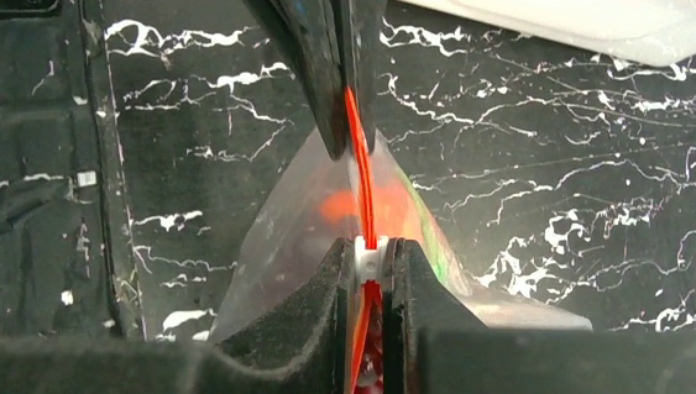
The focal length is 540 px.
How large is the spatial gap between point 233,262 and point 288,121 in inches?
4.29

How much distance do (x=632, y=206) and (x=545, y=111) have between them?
11.8 centimetres

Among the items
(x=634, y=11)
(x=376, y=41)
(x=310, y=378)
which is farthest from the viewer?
(x=634, y=11)

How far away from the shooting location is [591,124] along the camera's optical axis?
1.537 ft

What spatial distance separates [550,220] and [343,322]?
38.0cm

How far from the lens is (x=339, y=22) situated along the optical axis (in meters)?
0.134

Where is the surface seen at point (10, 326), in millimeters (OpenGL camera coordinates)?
(-195, -75, -333)

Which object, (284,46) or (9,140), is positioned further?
(9,140)

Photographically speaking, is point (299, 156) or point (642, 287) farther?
point (642, 287)

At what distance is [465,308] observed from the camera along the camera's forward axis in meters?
0.090

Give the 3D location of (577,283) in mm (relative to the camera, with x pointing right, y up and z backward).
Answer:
(191, -72, -429)

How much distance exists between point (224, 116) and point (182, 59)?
5.0 centimetres

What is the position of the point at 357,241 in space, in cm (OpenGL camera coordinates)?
(0.3, -1.2, -14.2)

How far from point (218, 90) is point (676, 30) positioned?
0.368m

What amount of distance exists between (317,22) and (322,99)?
0.82 inches

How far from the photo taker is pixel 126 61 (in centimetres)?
38.2

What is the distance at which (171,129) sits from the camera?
14.92 inches

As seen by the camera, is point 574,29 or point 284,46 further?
point 574,29

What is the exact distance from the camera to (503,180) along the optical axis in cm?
43.3

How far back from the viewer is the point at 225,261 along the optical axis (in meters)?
0.368

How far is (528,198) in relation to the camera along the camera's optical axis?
436 millimetres

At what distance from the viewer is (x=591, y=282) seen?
1.419 ft

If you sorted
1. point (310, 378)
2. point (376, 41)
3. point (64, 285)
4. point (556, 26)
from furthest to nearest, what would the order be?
point (556, 26) > point (64, 285) > point (376, 41) > point (310, 378)
